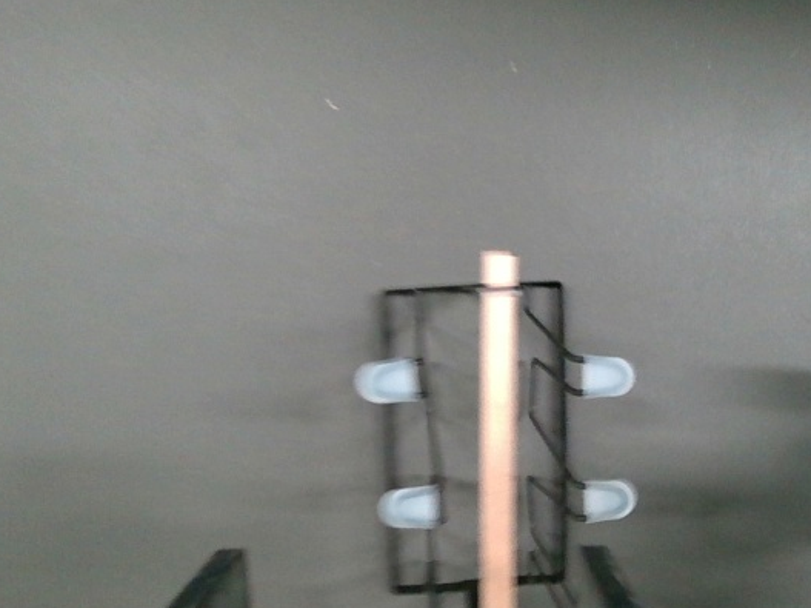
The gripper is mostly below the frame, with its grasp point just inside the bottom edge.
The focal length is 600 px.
lateral gap from the gripper to the dowel near (x=497, y=451): 3 centimeters to the right.
